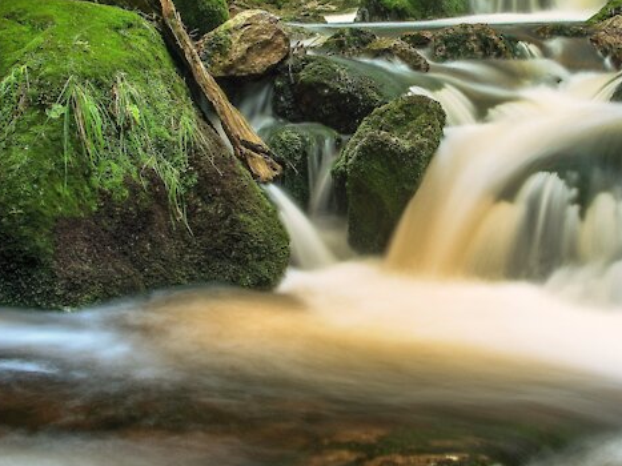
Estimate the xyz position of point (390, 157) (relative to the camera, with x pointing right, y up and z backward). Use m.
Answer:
(0.50, 0.47, -6.02)

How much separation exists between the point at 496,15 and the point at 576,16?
0.90 m

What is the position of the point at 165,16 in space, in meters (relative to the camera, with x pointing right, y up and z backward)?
(-0.93, 1.41, -6.42)

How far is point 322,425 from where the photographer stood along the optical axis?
3.76m

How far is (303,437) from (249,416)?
0.97 feet

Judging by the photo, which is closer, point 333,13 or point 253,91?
point 253,91

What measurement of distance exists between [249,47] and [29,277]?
278 centimetres

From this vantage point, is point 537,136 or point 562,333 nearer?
point 562,333

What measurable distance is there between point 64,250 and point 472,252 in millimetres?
2225

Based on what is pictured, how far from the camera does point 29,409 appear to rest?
394cm

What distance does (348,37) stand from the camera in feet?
26.7

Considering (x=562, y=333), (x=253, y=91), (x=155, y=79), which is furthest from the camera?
(x=253, y=91)

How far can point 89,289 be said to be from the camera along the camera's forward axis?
509 centimetres

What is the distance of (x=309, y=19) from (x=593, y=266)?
6.54 metres

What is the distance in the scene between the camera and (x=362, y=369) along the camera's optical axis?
4377 mm

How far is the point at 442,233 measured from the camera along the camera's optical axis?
5.86 meters

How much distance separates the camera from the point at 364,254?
19.7ft

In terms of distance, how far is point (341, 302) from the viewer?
532cm

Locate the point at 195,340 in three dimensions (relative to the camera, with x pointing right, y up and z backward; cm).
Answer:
(-51, -48, -465)

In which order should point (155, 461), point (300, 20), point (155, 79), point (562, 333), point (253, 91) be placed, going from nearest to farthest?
1. point (155, 461)
2. point (562, 333)
3. point (155, 79)
4. point (253, 91)
5. point (300, 20)

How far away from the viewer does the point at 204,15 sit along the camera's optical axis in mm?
8320

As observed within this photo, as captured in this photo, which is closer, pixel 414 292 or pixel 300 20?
pixel 414 292

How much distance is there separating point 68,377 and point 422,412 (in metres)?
1.47
